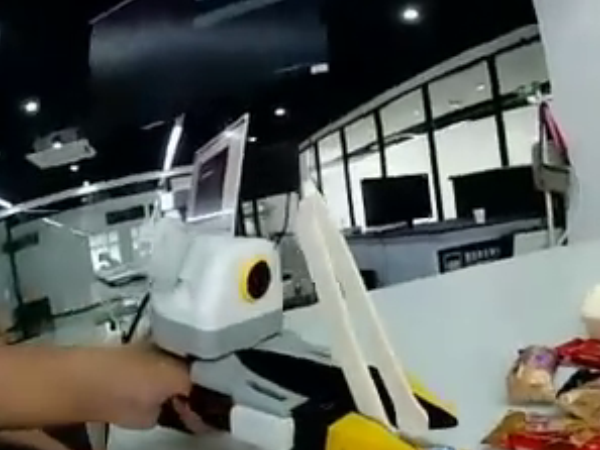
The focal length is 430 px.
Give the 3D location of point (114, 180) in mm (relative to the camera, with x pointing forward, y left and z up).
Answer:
(4879, 2302, 619)

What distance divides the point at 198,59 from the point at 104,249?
4342mm

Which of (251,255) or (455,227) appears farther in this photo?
(455,227)

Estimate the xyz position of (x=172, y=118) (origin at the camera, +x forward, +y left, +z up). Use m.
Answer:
(0.868, 0.280, 0.232)

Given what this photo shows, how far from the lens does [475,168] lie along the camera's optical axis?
12.229 ft

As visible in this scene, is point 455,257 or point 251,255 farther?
point 455,257

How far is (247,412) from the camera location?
18.7 cm

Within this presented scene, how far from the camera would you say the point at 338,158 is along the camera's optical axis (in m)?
5.40

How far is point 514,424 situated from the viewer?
19.0cm

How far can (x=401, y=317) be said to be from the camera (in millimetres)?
533

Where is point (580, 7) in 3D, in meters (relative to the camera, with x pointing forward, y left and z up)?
(2.192, -1.730, 1.628)

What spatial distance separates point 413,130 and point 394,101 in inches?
18.09

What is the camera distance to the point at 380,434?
0.17 meters

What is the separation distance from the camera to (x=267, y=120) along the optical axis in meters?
5.17

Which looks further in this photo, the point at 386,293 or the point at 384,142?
the point at 384,142

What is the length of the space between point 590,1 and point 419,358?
9.846 feet

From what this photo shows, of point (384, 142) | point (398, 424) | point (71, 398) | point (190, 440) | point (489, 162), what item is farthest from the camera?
point (384, 142)

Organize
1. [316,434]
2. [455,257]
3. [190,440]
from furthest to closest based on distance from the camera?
[455,257] → [190,440] → [316,434]

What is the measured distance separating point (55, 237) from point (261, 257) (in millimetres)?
5183

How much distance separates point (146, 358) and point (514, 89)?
12.595ft

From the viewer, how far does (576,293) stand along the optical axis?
1.565ft

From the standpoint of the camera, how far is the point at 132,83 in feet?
2.93

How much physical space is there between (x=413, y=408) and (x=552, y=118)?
273.6cm
